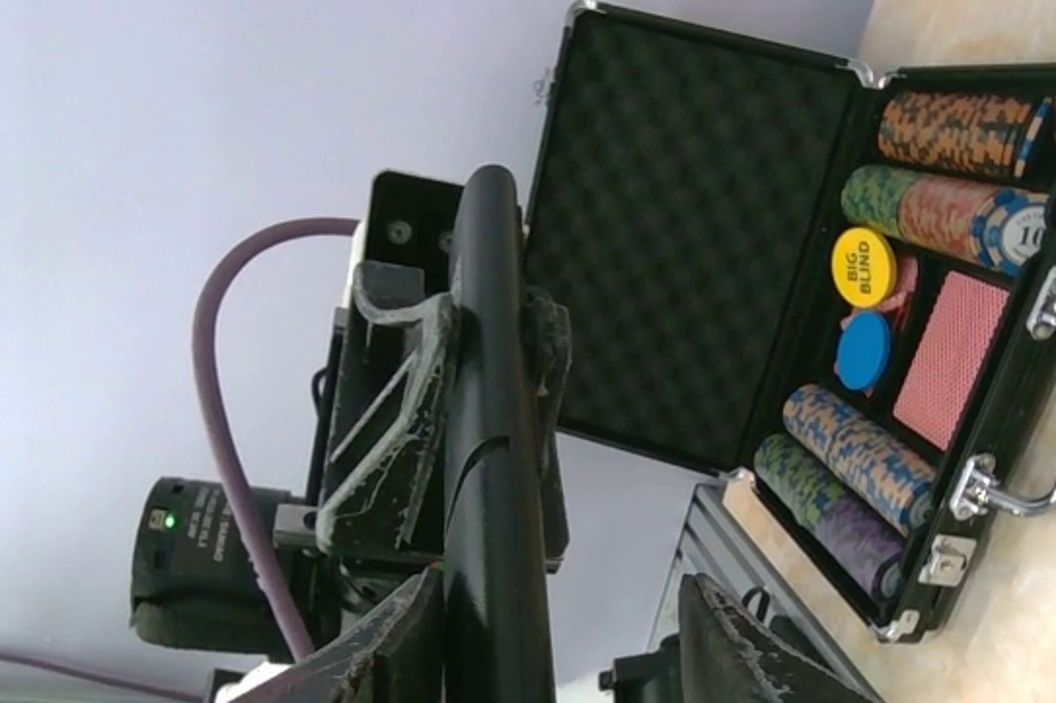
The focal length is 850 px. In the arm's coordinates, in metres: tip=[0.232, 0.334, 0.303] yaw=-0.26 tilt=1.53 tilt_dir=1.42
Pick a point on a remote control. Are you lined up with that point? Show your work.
Remote control: at (495, 546)
Spot straight below the gripper: right of the picture
Offset right in the picture ≈ 0.016 m (measured parallel to the ground, though from here the point appears left of the landing spot)
Offset up in the picture ≈ -0.003 m
Picture right, in the arm's axes = (cos(yaw), sin(yaw)) = (cos(-0.26), sin(-0.26)) = (0.966, -0.257)
Picture up, in the arm's axes = (-sin(yaw), cos(yaw)) = (0.257, 0.966)
Move = offset right × picture right + offset up × picture up = 0.016 × (0.966, -0.257) + (-0.003) × (0.257, 0.966) = (0.015, -0.007) m
Goal = tip + move = (0.232, 0.334) + (0.015, -0.007) = (0.247, 0.327) m
Distance to move = √(0.015² + (-0.007)²) = 0.017 m
Lined up (within 0.02 m)? 0.017 < 0.02, so yes
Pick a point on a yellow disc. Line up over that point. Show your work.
Yellow disc: at (864, 267)
Spot straight below the gripper: right of the picture
Offset right in the picture ≈ -0.165 m
Offset up in the picture ≈ 0.336 m
Picture right, in the arm's axes = (cos(yaw), sin(yaw)) = (cos(-0.26), sin(-0.26)) = (0.966, -0.257)
Picture up, in the arm's axes = (-sin(yaw), cos(yaw)) = (0.257, 0.966)
Move = offset right × picture right + offset up × picture up = -0.165 × (0.966, -0.257) + 0.336 × (0.257, 0.966) = (-0.073, 0.367) m
Goal = tip + move = (0.232, 0.334) + (-0.073, 0.367) = (0.159, 0.701) m
Distance to move = √((-0.073)² + 0.367²) = 0.374 m
Lined up to begin with (within 0.02 m)? 0.374 ≥ 0.02, so no
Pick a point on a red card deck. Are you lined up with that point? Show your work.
Red card deck: at (949, 359)
Spot straight below the gripper: right of the picture
Offset right in the picture ≈ -0.136 m
Offset up in the picture ≈ 0.240 m
Picture right, in the arm's axes = (cos(yaw), sin(yaw)) = (cos(-0.26), sin(-0.26)) = (0.966, -0.257)
Picture up, in the arm's axes = (-sin(yaw), cos(yaw)) = (0.257, 0.966)
Move = offset right × picture right + offset up × picture up = -0.136 × (0.966, -0.257) + 0.240 × (0.257, 0.966) = (-0.070, 0.267) m
Goal = tip + move = (0.232, 0.334) + (-0.070, 0.267) = (0.162, 0.601) m
Distance to move = √((-0.070)² + 0.267²) = 0.276 m
Lined up (within 0.02 m)? 0.276 ≥ 0.02, so no
